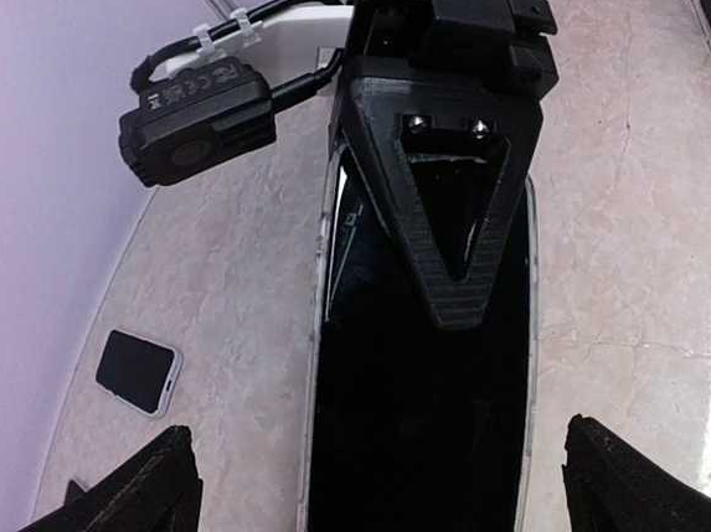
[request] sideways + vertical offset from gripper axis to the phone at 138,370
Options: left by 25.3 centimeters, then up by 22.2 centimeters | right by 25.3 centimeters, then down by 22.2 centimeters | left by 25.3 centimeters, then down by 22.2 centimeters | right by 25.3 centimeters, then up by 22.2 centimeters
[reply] left by 25.3 centimeters, then down by 22.2 centimeters
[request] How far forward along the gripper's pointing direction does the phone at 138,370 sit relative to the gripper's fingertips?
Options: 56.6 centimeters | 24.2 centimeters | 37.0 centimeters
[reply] 24.2 centimeters
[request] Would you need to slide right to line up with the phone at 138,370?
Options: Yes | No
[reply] No
